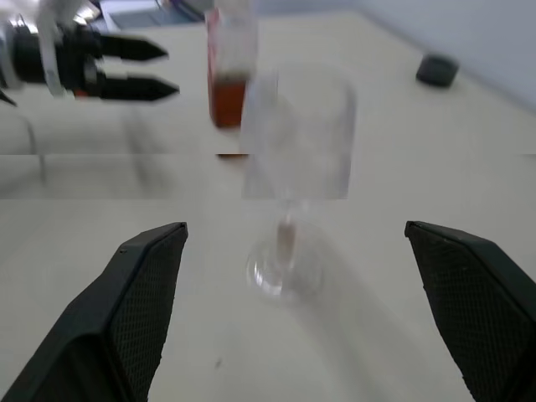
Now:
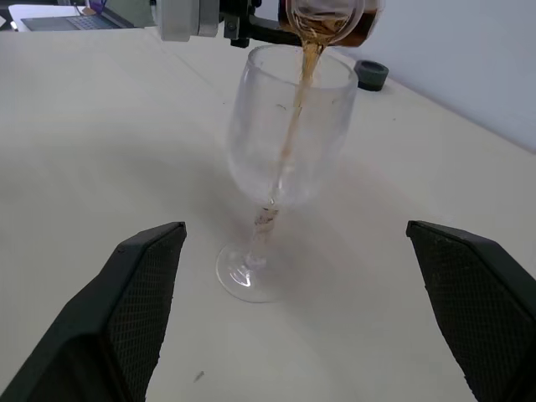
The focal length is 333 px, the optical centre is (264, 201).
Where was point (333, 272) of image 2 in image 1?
[361, 282]
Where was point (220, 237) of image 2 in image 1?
[255, 237]
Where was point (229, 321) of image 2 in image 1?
[252, 317]
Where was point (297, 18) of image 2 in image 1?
moved
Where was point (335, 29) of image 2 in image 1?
moved
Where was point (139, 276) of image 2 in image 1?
on the gripper
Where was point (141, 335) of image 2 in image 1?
on the gripper
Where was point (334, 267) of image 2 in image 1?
[363, 277]
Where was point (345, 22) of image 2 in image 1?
moved
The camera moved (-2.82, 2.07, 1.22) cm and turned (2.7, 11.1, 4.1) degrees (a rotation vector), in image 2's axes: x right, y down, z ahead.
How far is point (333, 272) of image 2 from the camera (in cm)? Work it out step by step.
In image 1: (361, 282)
Lens distortion: small
With the camera's turn undone = (361, 282) rotated by (-2.7, -11.1, -4.1) degrees = (301, 291)
Parallax in x = 301 − 333 = -32 px
Pixels from centre = 301 − 264 = 37 px
Depth = (focal length × move right − pixels from centre × move ahead) ÷ parallax = (333 × (-2.82) − 37 × 1.22) ÷ (-32) = (-939.06 − 45.14) ÷ (-32) = -984.2 ÷ (-32) = 30.8 cm
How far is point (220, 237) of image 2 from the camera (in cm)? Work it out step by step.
In image 1: (255, 237)
Lens distortion: small
With the camera's turn undone = (255, 237) rotated by (-2.7, -11.1, -4.1) degrees = (192, 257)
Parallax in x = 192 − 220 = -28 px
Pixels from centre = 192 − 264 = -72 px
Depth = (focal length × move right − pixels from centre × move ahead) ÷ parallax = (333 × (-2.82) − (-72) × 1.22) ÷ (-28) = (-939.06 − (-87.84)) ÷ (-28) = -851.22 ÷ (-28) = 30.4 cm
